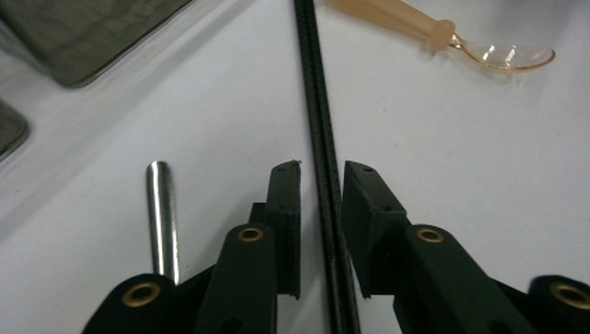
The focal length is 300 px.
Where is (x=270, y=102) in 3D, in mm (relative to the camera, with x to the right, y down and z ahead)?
(-12, -33, 155)

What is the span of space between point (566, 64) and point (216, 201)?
0.701 ft

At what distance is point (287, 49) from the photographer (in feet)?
0.566

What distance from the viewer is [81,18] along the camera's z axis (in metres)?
0.134

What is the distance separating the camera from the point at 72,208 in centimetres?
12.4

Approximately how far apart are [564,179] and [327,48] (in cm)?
13.5

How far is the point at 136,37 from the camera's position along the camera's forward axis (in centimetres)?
16.2

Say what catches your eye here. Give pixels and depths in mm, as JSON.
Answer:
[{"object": "spoon", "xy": [446, 35], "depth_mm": 171}, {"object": "silver handle", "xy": [161, 215], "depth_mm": 124}]

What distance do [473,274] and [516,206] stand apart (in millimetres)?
105

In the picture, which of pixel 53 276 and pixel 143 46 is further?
pixel 143 46

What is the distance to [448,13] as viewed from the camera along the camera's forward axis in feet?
0.640

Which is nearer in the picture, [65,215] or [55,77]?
[65,215]

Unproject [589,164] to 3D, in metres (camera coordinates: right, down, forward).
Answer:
(0.143, -0.001, 0.147)

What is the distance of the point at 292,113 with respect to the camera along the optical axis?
152 millimetres

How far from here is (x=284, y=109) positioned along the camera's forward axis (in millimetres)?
153

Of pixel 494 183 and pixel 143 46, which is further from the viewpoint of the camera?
pixel 143 46

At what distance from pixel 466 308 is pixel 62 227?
0.463 feet

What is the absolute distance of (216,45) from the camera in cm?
17.2
